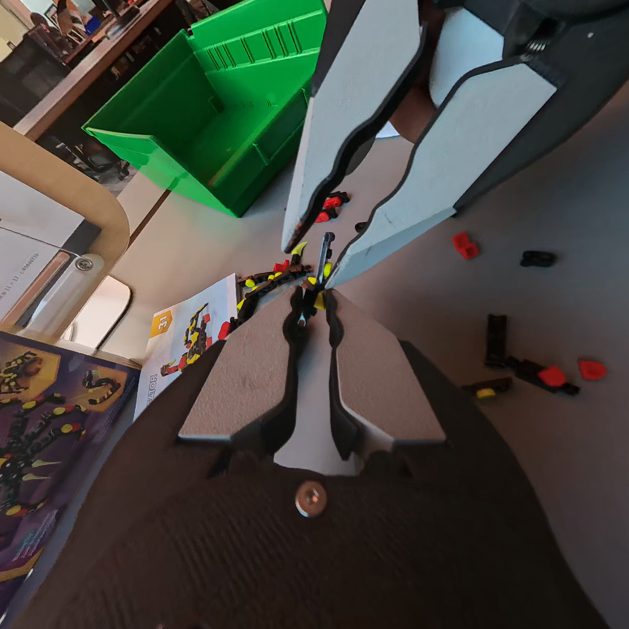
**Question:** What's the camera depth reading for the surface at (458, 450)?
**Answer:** 2.4 inches

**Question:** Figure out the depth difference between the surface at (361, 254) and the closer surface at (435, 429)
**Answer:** 2.0 inches

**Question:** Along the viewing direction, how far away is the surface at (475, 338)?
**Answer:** 5.7 inches

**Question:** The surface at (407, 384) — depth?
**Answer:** 3.1 inches

